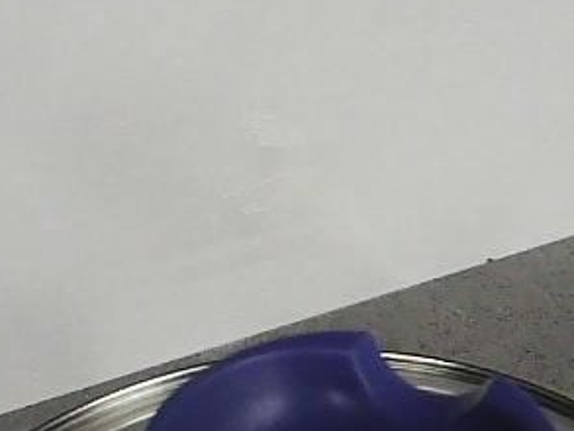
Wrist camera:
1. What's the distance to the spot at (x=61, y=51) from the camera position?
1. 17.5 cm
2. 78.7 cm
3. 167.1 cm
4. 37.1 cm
4
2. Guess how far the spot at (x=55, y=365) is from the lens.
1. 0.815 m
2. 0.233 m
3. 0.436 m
3
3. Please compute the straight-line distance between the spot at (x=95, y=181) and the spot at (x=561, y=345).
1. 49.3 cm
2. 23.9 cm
2
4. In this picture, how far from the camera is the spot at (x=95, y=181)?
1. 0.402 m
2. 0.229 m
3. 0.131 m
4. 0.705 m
1
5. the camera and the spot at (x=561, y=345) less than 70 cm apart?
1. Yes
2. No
1
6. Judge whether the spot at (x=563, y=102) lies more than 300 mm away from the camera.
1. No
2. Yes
2
